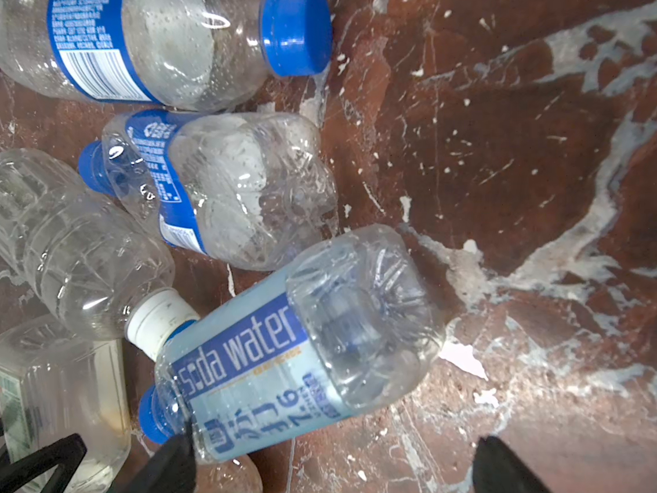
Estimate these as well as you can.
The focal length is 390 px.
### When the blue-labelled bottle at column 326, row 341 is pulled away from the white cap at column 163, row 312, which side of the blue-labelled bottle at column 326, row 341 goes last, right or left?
left

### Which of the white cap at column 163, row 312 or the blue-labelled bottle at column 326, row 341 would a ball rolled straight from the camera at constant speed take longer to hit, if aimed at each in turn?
the white cap

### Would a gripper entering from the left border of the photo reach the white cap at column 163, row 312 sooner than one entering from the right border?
yes

